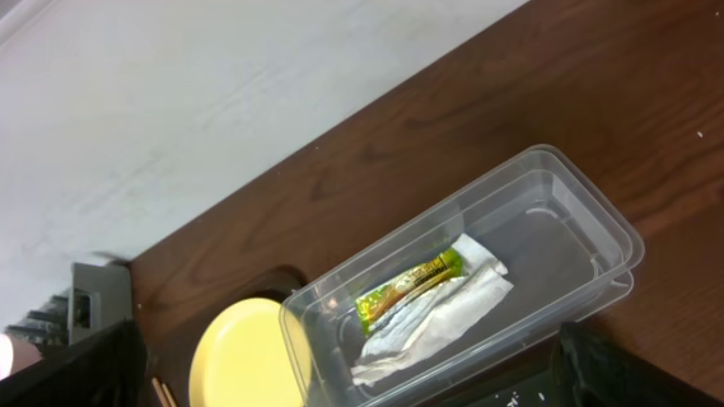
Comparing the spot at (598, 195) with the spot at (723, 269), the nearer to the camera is the spot at (723, 269).
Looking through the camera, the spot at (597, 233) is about 41 centimeters away.
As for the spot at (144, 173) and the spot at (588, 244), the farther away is the spot at (144, 173).
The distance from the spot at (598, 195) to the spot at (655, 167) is 6 centimeters.
